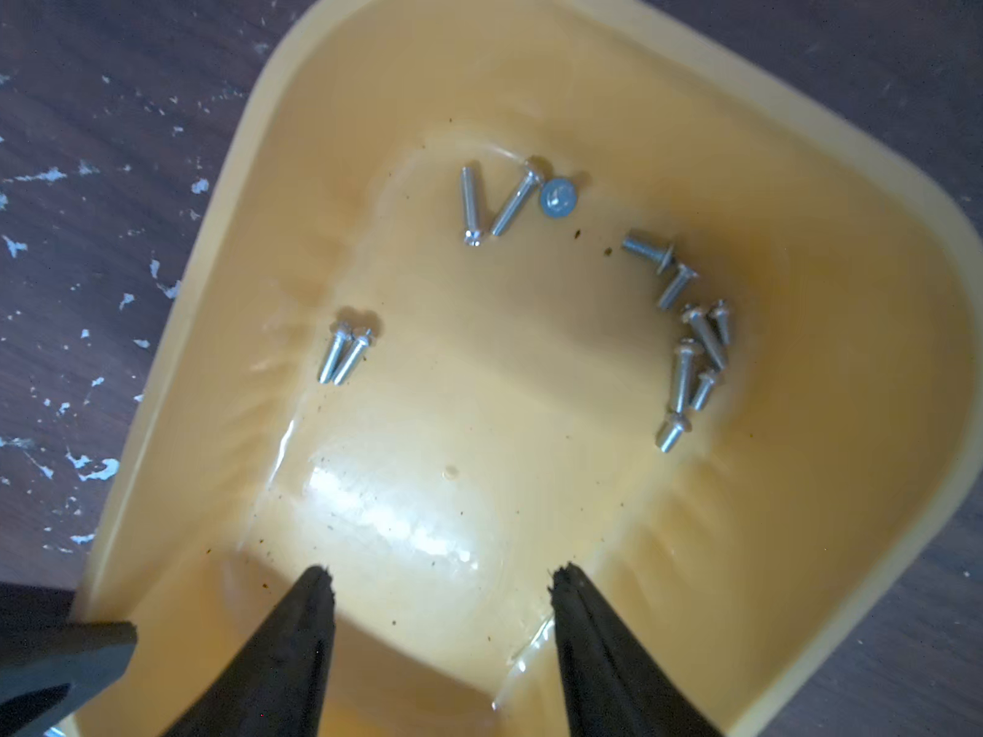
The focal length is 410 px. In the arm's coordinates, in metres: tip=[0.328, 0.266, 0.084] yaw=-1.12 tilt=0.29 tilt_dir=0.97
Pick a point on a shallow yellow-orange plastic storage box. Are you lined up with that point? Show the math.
Shallow yellow-orange plastic storage box: at (478, 467)
Going straight down, the gripper lands at: (464, 455)
Offset right in the picture ≈ 0.007 m
Offset up in the picture ≈ -0.004 m
Picture right, in the arm's axes = (cos(yaw), sin(yaw)) = (cos(-1.12), sin(-1.12)) = (0.436, -0.900)
Picture up, in the arm's axes = (-sin(yaw), cos(yaw)) = (0.900, 0.436)
Move = offset right × picture right + offset up × picture up = 0.007 × (0.436, -0.900) + (-0.004) × (0.900, 0.436) = (-0.001, -0.008) m
New position = tip + move = (0.328, 0.266) + (-0.001, -0.008) = (0.327, 0.258) m
Length of the move = √((-0.001)² + (-0.008)²) = 0.008 m
Lined up (within 0.02 m)? 0.008 < 0.02, so yes
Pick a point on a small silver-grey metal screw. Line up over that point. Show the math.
Small silver-grey metal screw: at (531, 180)
Going straight down, the gripper lands at: (464, 455)
Offset right in the picture ≈ 0.022 m
Offset up in the picture ≈ 0.096 m
Picture right, in the arm's axes = (cos(yaw), sin(yaw)) = (cos(-1.12), sin(-1.12)) = (0.436, -0.900)
Picture up, in the arm's axes = (-sin(yaw), cos(yaw)) = (0.900, 0.436)
Move = offset right × picture right + offset up × picture up = 0.022 × (0.436, -0.900) + 0.096 × (0.900, 0.436) = (0.096, 0.022) m
New position = tip + move = (0.328, 0.266) + (0.096, 0.022) = (0.424, 0.288) m
Length of the move = √(0.096² + 0.022²) = 0.098 m
Already lined up (within 0.02 m)? 0.098 ≥ 0.02, so no
